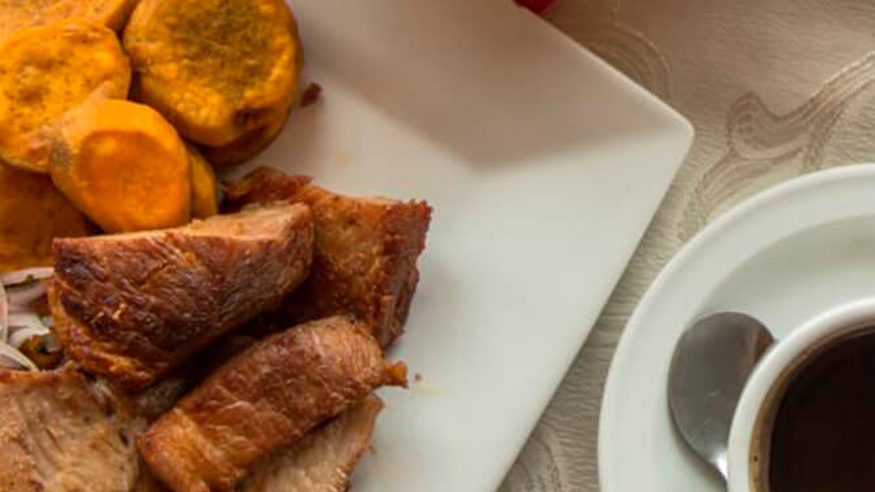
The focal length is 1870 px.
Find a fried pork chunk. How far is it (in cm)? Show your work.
Position in the image: (174, 287)
Edge pixels: (55, 332), (313, 236)
Span in pixels = √((313 - 55)² + (332 - 236)²) = 275 px
Actual span ≈ 7.1 cm
Depth = focal length × actual span / span in pixels = 1870 × 7.1 / 275 = 48.3 cm
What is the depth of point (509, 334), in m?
0.520
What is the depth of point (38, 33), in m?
0.503
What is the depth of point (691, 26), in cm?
54.5
